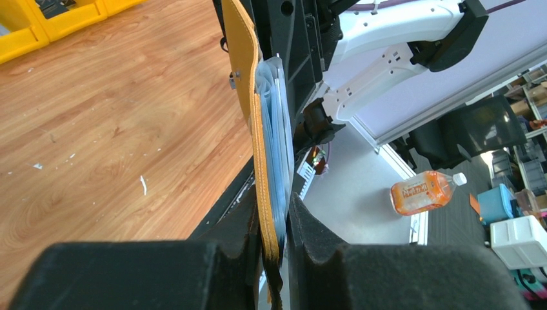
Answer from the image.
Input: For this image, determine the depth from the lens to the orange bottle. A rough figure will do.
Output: 778 mm
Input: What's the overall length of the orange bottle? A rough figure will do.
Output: 201 mm
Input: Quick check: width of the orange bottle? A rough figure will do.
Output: 103 mm
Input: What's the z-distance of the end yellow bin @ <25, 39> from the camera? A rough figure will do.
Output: 399 mm
